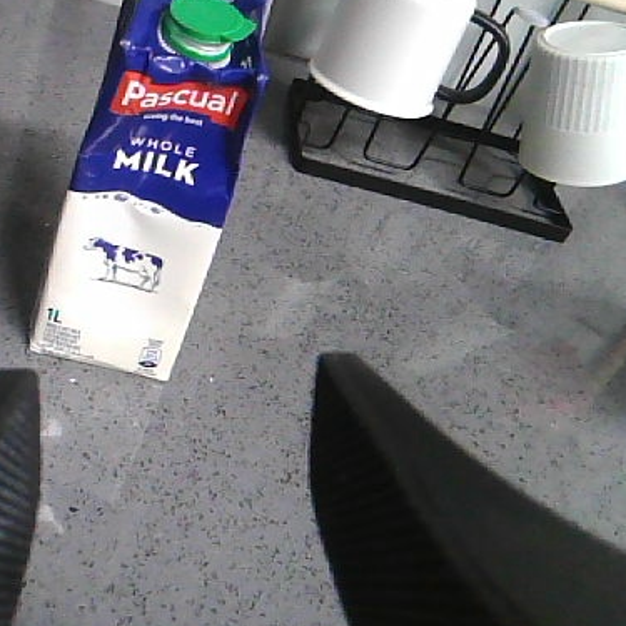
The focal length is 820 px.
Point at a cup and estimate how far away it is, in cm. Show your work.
Pixel: (586, 80)
Edges: (589, 186), (622, 24)
Apparent span = sqrt((622 - 589)^2 + (186 - 24)^2) = 165 px
Real span ≈ 11.4 cm
Depth = focal length * real span / apparent span = 820 * 11.4 / 165 = 56.7 cm
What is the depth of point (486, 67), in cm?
60.7
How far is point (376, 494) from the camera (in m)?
0.089
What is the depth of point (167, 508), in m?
0.371
